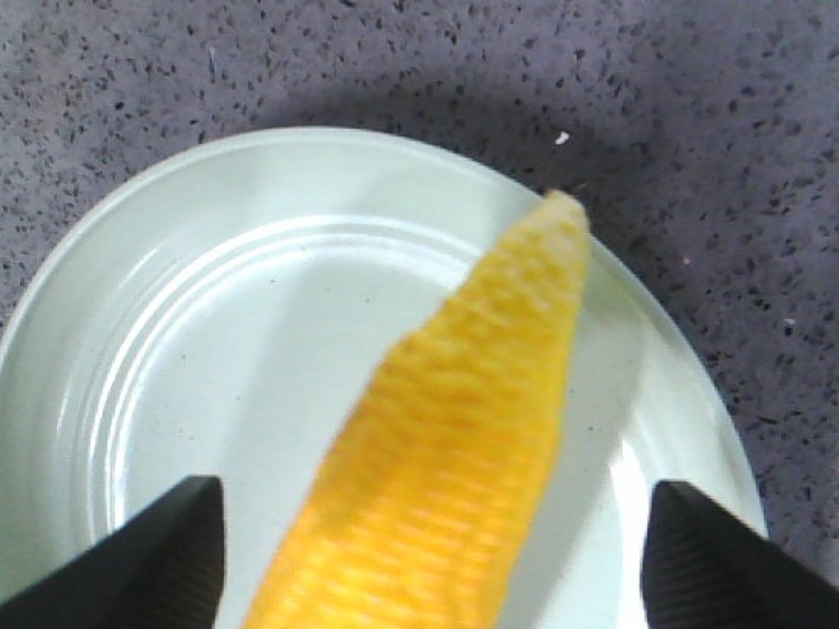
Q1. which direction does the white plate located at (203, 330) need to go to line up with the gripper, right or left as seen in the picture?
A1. Right.

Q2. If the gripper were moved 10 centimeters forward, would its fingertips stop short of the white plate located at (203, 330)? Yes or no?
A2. No.

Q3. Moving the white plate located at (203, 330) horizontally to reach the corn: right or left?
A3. Right.

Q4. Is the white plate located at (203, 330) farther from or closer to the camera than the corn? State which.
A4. Farther.

